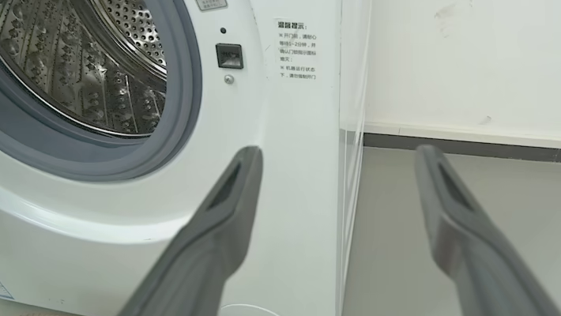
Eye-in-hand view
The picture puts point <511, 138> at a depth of 898 millimeters.
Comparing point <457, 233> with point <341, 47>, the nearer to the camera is point <457, 233>.
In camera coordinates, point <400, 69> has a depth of 896 millimeters.
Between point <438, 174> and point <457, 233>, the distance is 18 millimeters.
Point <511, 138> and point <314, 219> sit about 730 millimeters from each other.
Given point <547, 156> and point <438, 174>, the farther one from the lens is point <547, 156>.
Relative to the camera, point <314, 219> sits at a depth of 412 millimeters.
